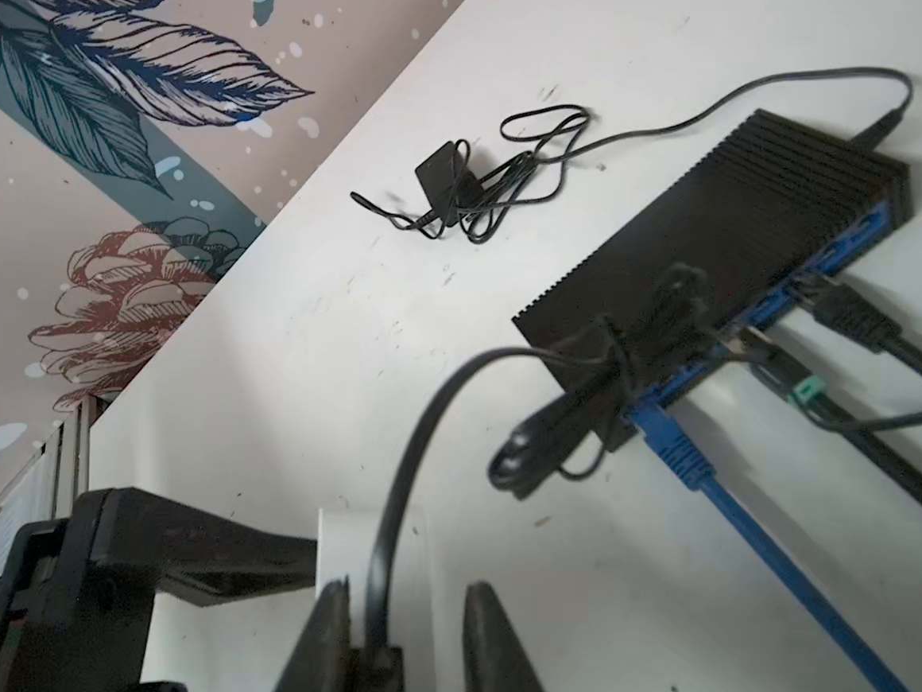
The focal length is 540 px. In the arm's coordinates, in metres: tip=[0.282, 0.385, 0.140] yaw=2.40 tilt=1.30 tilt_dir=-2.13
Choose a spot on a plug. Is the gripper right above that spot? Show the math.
Plug: pixel (380, 674)
Where the gripper would land: (421, 619)
Offset right in the image ≈ -0.005 m
Offset up in the image ≈ -0.010 m
Image right, in the arm's axes = (cos(yaw), sin(yaw)) = (cos(2.40), sin(2.40)) = (-0.737, 0.675)
Image up, in the arm's axes = (-sin(yaw), cos(yaw)) = (-0.675, -0.737)
Move = offset right × image right + offset up × image up = -0.005 × (-0.737, 0.675) + (-0.010) × (-0.675, -0.737) = (0.010, 0.004) m
New position = tip + move = (0.282, 0.385) + (0.010, 0.004) = (0.292, 0.389) m
Distance to move = √(0.010² + 0.004²) = 0.011 m
Lined up (within 0.02 m)? 0.011 < 0.02, so yes
